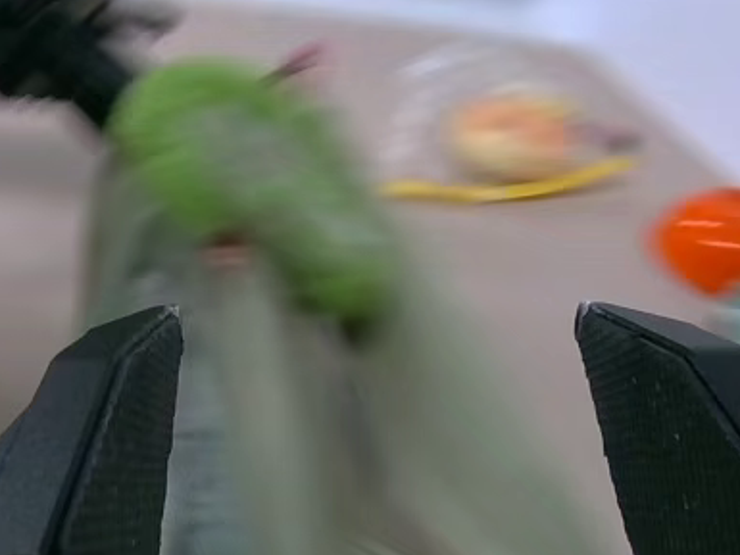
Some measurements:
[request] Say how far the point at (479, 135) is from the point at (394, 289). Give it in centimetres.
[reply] 37.9 centimetres.
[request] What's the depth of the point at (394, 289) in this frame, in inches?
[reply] 8.0 inches.
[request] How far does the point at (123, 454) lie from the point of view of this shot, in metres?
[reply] 0.076 metres.
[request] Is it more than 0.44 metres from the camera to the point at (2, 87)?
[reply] No.
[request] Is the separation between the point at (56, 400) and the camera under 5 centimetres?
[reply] No.
